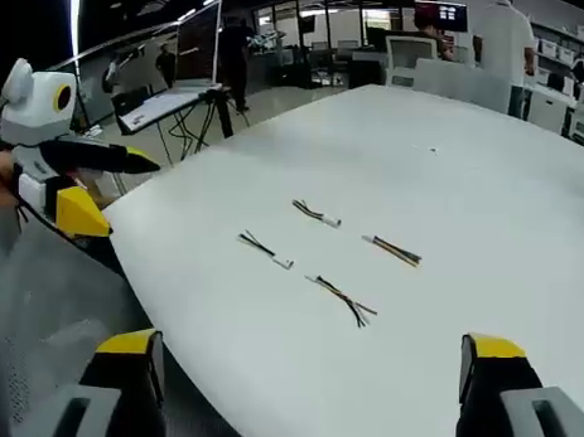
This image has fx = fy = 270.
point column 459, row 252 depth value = 28 cm
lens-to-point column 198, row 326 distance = 26 cm
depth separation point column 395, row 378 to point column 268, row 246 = 16 cm
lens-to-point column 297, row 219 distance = 38 cm
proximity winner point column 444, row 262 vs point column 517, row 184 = point column 444, row 262
